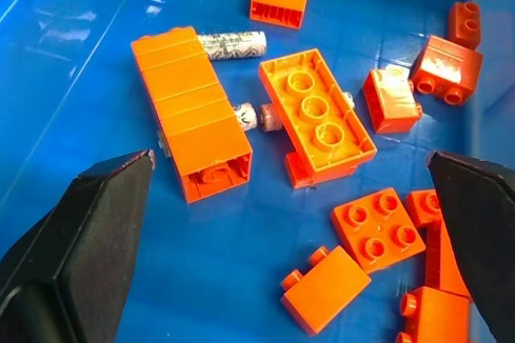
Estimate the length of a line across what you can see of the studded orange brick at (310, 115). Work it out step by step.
Physical size ≈ 2.8 cm
Edge pixels: (285, 130), (342, 96)
Size in the image = sqrt((342 - 285)^2 + (130 - 96)^2) = 66 px
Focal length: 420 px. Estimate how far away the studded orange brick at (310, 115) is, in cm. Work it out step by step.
Depth = focal length * physical size / size in the image = 420 * 2.8 / 66 = 17.8 cm
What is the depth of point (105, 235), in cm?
7.2
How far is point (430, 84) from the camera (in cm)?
19.7
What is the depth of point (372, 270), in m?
0.152
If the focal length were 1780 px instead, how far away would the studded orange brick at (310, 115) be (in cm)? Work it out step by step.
Depth = focal length * physical size / size in the image = 1780 * 2.8 / 66 = 75.5 cm
